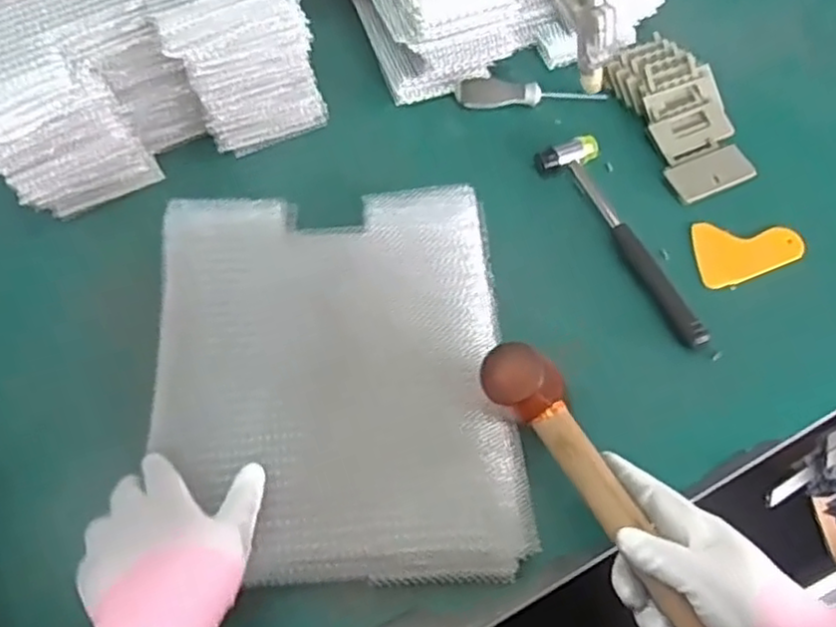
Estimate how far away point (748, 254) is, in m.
0.641
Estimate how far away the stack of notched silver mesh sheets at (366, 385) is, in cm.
55.4
